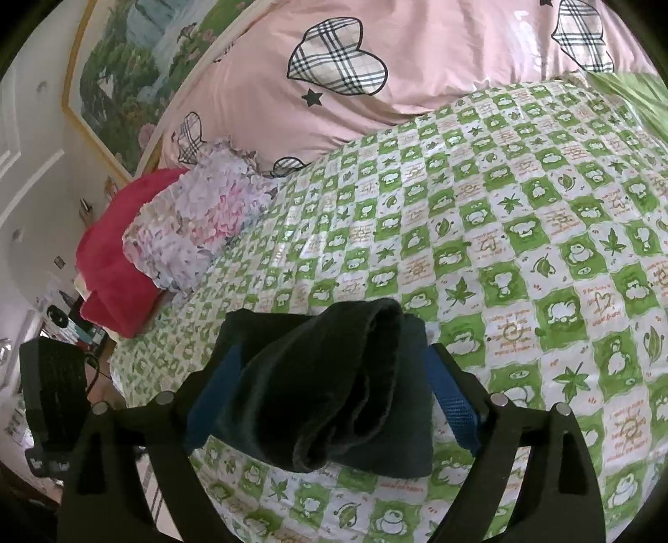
Which is the more distant of the spot at (267, 282) and the red blanket at (113, 267)? -> the red blanket at (113, 267)
Give the depth of the floral pillow at (196, 226) relative to the camera. -> 575 millimeters
between the spot at (265, 280) and the spot at (155, 174) which is further from camera -> the spot at (155, 174)
How far are the red blanket at (113, 267) and the floral pillow at (196, 226) from each other? -> 287 millimeters
Determine whether the spot at (193, 282) is positioned at a distance of less than 1100 millimeters from the camera. (Y/N) -> Y
Is it the spot at (147, 376) or the spot at (213, 471) that's farther from the camera? -> the spot at (147, 376)
depth of the spot at (229, 112) -> 505 millimeters
How far is the spot at (193, 282) away from the spot at (155, 174)? -> 415 millimeters
